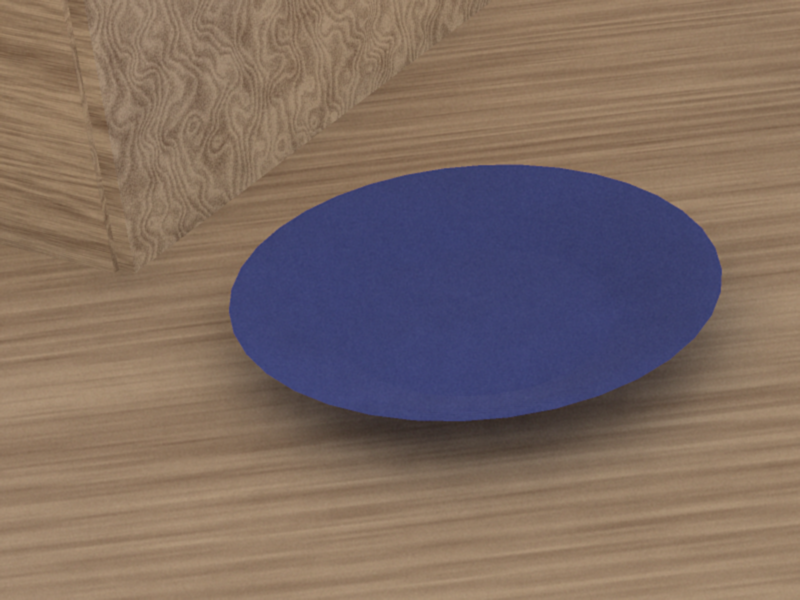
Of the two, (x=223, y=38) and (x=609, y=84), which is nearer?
(x=223, y=38)

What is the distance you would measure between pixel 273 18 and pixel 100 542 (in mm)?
307

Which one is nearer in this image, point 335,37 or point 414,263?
point 414,263

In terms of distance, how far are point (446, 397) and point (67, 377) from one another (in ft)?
0.523

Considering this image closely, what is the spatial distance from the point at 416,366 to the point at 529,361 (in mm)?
44

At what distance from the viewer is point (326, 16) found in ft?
3.104

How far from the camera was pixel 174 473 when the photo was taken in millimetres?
729

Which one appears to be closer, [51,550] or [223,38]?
[51,550]

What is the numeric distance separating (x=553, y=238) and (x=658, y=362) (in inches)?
5.09

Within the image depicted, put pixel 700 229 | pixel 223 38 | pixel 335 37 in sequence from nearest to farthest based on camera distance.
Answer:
1. pixel 700 229
2. pixel 223 38
3. pixel 335 37

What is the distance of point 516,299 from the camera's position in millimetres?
804

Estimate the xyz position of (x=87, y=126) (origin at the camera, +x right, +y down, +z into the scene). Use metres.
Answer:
(-0.132, -0.073, 0.825)

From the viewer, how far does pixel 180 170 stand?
87.2 cm

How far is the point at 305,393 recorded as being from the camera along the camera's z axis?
0.726 metres

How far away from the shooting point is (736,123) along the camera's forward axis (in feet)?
3.051

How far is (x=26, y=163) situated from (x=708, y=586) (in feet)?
1.222

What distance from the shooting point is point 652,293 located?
787mm

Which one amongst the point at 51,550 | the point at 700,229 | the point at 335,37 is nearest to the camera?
the point at 51,550

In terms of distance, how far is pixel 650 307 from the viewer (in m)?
0.778

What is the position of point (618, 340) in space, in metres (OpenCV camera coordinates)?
(0.086, 0.016, 0.766)

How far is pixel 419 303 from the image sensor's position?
80.8cm

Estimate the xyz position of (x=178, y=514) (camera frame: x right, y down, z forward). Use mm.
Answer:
(-80, 78, 707)

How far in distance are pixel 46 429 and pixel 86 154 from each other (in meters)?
0.133
